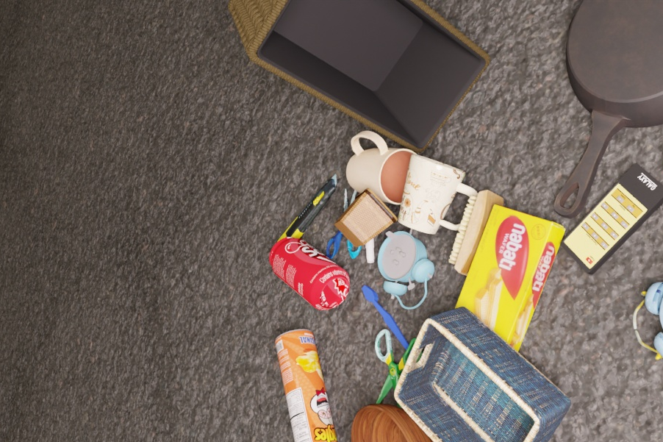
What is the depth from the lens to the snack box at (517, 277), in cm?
87.4
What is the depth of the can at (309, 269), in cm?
108.4
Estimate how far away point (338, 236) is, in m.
1.097
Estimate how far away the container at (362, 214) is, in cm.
99.3
